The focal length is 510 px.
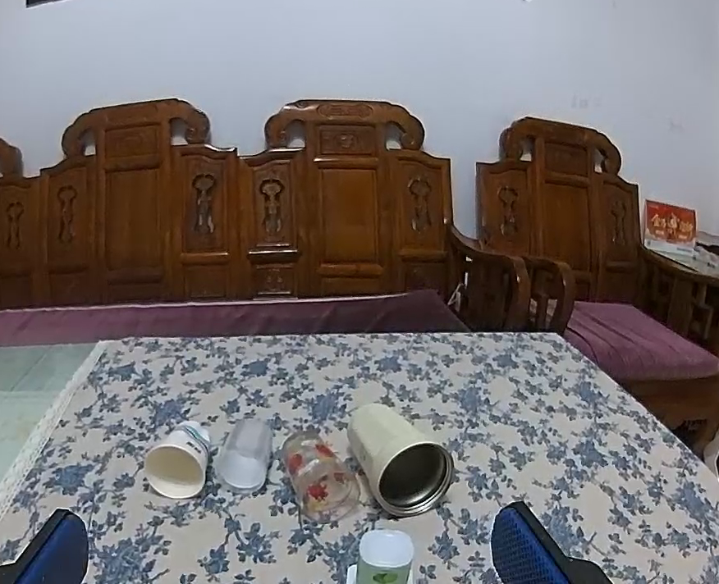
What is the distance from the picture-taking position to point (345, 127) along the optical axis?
1631mm

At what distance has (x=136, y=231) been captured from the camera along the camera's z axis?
156.0 cm

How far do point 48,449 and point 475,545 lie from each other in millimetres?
560

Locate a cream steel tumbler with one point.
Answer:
(401, 458)

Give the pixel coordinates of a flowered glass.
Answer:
[319,474]

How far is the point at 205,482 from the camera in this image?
54.2 cm

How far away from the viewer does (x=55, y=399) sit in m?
0.701

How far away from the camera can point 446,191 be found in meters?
1.695

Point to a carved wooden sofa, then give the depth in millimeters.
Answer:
(178, 239), 1580 millimeters

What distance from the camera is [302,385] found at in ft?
2.621

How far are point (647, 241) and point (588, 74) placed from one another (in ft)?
2.249

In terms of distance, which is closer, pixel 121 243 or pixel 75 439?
pixel 75 439

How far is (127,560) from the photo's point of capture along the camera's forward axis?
0.407 metres

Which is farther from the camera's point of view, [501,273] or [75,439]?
[501,273]

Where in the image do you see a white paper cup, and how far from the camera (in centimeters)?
[178, 458], 50.7 centimeters

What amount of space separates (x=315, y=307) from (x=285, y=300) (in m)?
0.135

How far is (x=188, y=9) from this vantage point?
1.481m

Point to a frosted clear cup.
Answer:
(245, 453)

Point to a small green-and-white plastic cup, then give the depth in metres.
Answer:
(383,575), 0.370 metres

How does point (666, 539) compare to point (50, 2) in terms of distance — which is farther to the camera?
point (50, 2)

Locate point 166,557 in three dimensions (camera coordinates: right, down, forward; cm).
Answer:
(-18.7, 25.9, 41.9)

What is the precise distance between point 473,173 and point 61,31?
1.563 metres

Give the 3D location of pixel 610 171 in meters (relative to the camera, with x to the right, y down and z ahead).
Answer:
(0.980, -0.493, 1.763)
